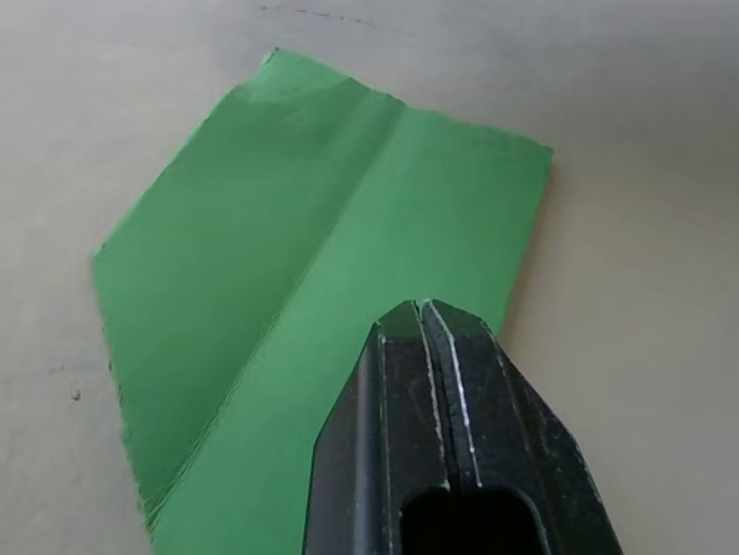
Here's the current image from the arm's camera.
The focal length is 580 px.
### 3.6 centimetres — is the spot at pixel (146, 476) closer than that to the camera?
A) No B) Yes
A) No

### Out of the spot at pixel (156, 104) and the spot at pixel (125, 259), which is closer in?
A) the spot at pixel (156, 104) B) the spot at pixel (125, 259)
B) the spot at pixel (125, 259)

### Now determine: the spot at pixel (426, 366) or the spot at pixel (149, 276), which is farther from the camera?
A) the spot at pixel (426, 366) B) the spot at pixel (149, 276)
B) the spot at pixel (149, 276)

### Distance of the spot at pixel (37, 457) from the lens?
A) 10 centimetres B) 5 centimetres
A) 10 centimetres

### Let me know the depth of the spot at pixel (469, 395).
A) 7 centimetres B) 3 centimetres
A) 7 centimetres

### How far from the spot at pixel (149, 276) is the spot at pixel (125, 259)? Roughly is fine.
1 centimetre.

